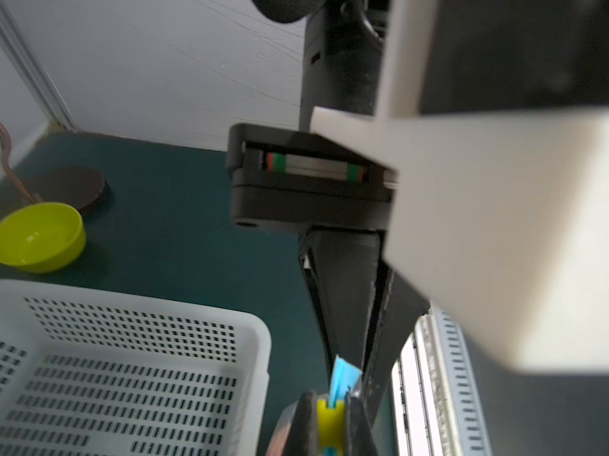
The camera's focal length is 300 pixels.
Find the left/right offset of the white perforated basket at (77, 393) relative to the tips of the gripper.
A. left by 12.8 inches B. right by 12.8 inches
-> A
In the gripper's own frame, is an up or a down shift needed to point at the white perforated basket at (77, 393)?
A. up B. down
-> B
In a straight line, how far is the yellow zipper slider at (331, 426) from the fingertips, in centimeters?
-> 0.7 centimeters
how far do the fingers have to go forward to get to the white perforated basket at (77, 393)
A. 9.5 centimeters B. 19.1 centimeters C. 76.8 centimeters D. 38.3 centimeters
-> B
